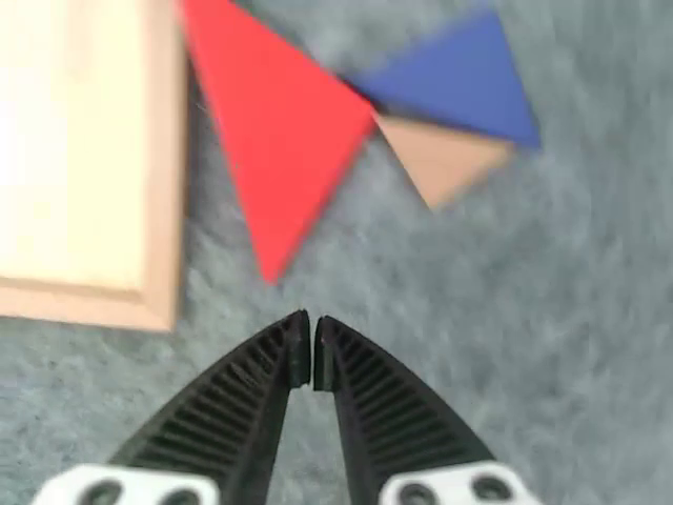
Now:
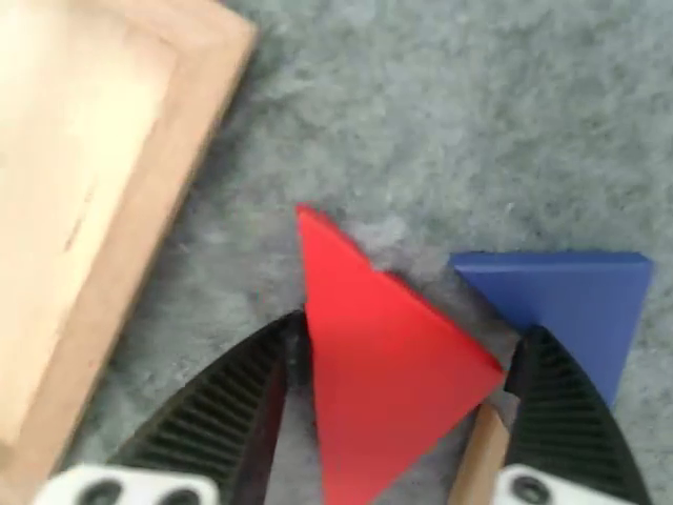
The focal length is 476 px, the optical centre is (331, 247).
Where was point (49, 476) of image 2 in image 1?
[175, 298]
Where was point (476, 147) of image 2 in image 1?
out of view
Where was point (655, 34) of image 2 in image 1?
out of view
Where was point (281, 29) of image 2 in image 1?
out of view
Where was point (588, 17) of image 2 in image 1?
out of view
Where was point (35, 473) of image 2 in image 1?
[164, 297]
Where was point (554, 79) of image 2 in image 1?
out of view
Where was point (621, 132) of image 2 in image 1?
out of view
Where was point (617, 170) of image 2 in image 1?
out of view
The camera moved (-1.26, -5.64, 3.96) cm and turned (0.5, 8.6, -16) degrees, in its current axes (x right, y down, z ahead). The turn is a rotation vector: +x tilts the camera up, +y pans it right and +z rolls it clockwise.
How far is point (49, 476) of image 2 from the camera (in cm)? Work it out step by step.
Same point in image 1: (175, 298)
Lens distortion: small
Corrected for the turn = (175, 298) rotated by (-0.5, -8.6, 16) degrees = (82, 247)
Disparity in y = 247 - 476 = -229 px
Pixels from centre = 247 - 247 = 0 px
Depth = (focal length * move down - pixels from centre * move ahead) / disparity = (476 * (-5.64) - 0 * 3.96) / (-229) = (-2684.64 - 0) / (-229) = -2684.64 / (-229) = 11.7 cm
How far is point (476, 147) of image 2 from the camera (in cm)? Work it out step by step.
Same point in image 1: out of view, so can't triangulate
Depth by eye ≈ 11.8 cm
